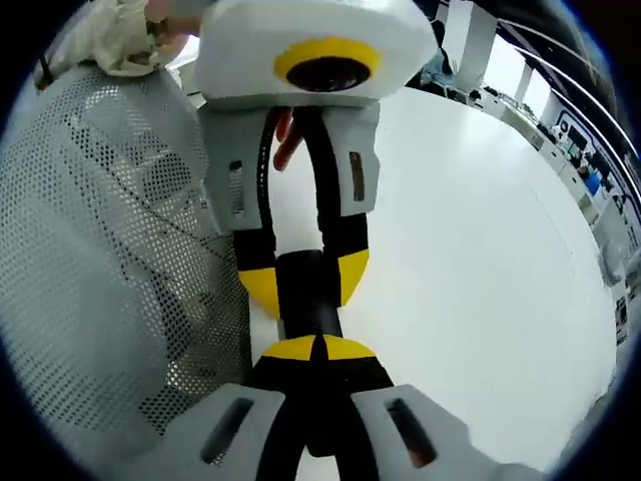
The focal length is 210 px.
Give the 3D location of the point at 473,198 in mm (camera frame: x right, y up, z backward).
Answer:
(218, 59, -235)

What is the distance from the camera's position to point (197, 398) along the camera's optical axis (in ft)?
0.327

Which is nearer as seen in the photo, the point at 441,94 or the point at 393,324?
the point at 393,324

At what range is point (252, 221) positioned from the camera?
0.101 meters

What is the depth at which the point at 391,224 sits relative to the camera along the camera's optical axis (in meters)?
0.200

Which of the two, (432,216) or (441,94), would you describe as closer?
(432,216)

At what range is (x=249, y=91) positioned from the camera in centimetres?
5.7

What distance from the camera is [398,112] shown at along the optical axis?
37.7 centimetres

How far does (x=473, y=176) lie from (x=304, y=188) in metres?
0.276

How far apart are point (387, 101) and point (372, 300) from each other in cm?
48.3

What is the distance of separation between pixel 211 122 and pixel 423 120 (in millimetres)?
459

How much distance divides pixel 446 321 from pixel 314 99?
0.184 m

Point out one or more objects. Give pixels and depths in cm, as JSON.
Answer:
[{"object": "remote control", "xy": [305, 291], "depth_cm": 14.5}]

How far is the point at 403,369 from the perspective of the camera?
12.7 cm

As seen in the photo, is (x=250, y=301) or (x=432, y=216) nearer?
(x=250, y=301)

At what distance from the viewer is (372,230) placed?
195mm

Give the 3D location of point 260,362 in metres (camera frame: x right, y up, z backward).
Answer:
(-0.025, -0.052, -0.077)

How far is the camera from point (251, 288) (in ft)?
0.382
